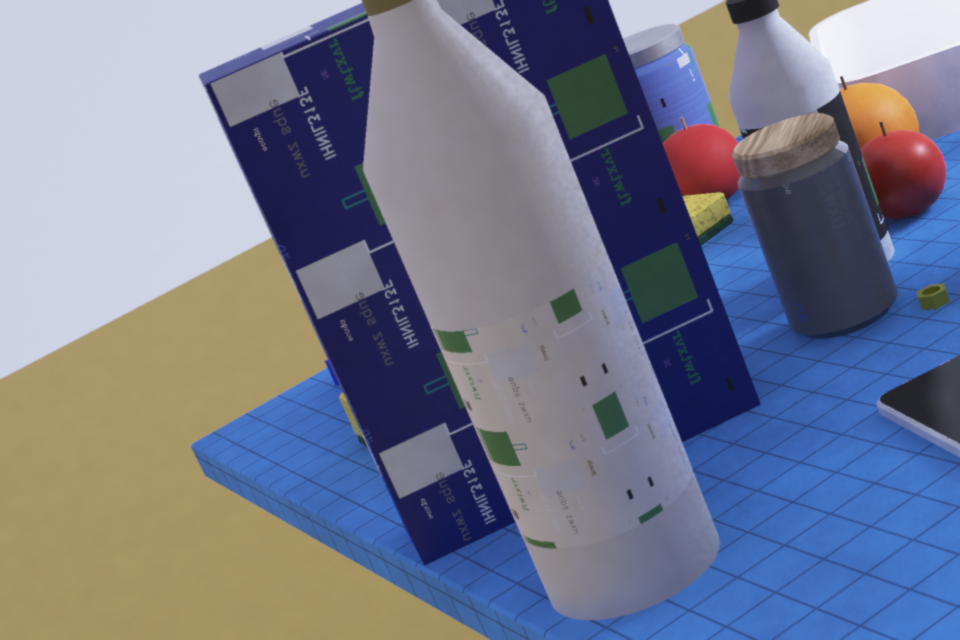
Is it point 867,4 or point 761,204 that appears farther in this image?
point 867,4

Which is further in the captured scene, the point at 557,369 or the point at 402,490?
the point at 402,490

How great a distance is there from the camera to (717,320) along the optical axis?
0.944 metres

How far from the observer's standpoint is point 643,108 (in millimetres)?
908

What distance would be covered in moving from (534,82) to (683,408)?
0.200 m

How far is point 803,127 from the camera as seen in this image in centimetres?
99.0

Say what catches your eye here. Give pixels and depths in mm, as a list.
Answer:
- nut (933, 297): 986 mm

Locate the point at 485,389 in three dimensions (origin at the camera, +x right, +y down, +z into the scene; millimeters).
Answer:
(2, 31, 778)

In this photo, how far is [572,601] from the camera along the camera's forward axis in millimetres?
813

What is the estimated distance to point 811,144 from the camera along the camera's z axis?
96.9 cm

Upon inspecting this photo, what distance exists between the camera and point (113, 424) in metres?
4.402

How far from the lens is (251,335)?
467.5 centimetres

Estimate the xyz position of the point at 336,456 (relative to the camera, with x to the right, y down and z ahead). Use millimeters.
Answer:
(-96, 91, 1153)

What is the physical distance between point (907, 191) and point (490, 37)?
36.3cm

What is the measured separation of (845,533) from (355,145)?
1.015 feet

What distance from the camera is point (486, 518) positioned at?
37.03 inches

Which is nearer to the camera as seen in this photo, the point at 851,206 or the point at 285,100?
the point at 285,100

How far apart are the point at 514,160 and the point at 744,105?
355 millimetres
